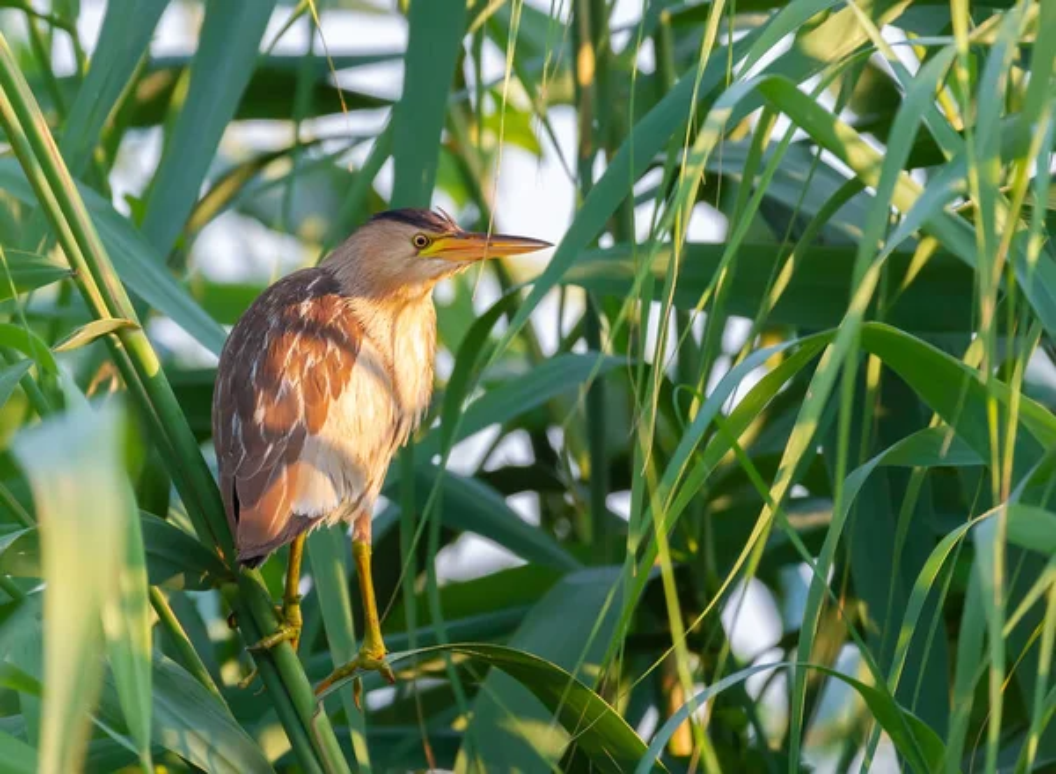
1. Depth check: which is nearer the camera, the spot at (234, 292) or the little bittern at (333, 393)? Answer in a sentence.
Of the spot at (234, 292) and the little bittern at (333, 393), nearest the camera position is the little bittern at (333, 393).
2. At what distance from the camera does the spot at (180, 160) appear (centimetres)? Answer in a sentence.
The spot at (180, 160) is at a depth of 91.7 cm.
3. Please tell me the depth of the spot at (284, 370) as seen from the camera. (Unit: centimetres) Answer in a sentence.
Relative to the camera, the spot at (284, 370) sits at a depth of 101.5 cm.
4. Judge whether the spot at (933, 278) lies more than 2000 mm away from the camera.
no
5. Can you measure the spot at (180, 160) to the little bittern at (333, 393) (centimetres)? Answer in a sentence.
The actual distance between the spot at (180, 160) and the little bittern at (333, 393) is close to 15.1 cm.
